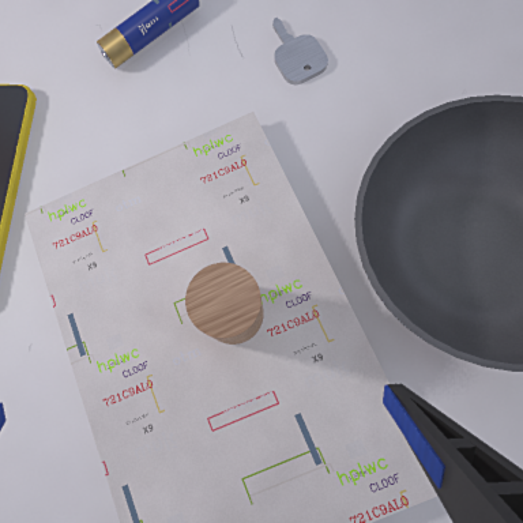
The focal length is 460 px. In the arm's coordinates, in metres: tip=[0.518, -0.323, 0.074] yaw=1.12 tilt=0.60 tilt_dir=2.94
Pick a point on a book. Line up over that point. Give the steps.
Book: at (202, 395)
Spot straight below the gripper: (233, 387)
Error right in the image ≈ -0.016 m
Error up in the image ≈ -0.003 m
Image right, in the arm's axes = (cos(yaw), sin(yaw)) = (cos(1.12), sin(1.12)) = (0.436, 0.900)
Image up, in the arm's axes = (-sin(yaw), cos(yaw)) = (-0.900, 0.436)
Move = error right · image right + error up · image up = -0.016 · (0.436, 0.900) + (-0.003) · (-0.900, 0.436) = (-0.004, -0.016) m
New position = tip + move = (0.518, -0.323) + (-0.004, -0.016) = (0.514, -0.339) m
Length of the move = √((-0.004)² + (-0.016)²) = 0.016 m
Lined up already (within 0.02 m)? 0.016 < 0.02, so yes
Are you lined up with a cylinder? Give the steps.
Cylinder: at (225, 303)
Spot straight below the gripper: (233, 387)
Error right in the image ≈ 0.002 m
Error up in the image ≈ 0.034 m
Image right, in the arm's axes = (cos(yaw), sin(yaw)) = (cos(1.12), sin(1.12)) = (0.436, 0.900)
Image up, in the arm's axes = (-sin(yaw), cos(yaw)) = (-0.900, 0.436)
Move = error right · image right + error up · image up = 0.002 · (0.436, 0.900) + 0.034 · (-0.900, 0.436) = (-0.030, 0.017) m
New position = tip + move = (0.518, -0.323) + (-0.030, 0.017) = (0.488, -0.306) m
Length of the move = √((-0.030)² + 0.017²) = 0.034 m
Lined up (within 0.02 m)? 0.034 ≥ 0.02, so no
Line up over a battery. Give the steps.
Battery: at (143, 29)
Spot straight below the gripper: (233, 387)
Error right in the image ≈ -0.041 m
Error up in the image ≈ 0.206 m
Image right, in the arm's axes = (cos(yaw), sin(yaw)) = (cos(1.12), sin(1.12)) = (0.436, 0.900)
Image up, in the arm's axes = (-sin(yaw), cos(yaw)) = (-0.900, 0.436)
Move = error right · image right + error up · image up = -0.041 · (0.436, 0.900) + 0.206 · (-0.900, 0.436) = (-0.203, 0.053) m
New position = tip + move = (0.518, -0.323) + (-0.203, 0.053) = (0.315, -0.270) m
Length of the move = √((-0.203)² + 0.053²) = 0.210 m
Lined up already (within 0.02 m)? 0.210 ≥ 0.02, so no
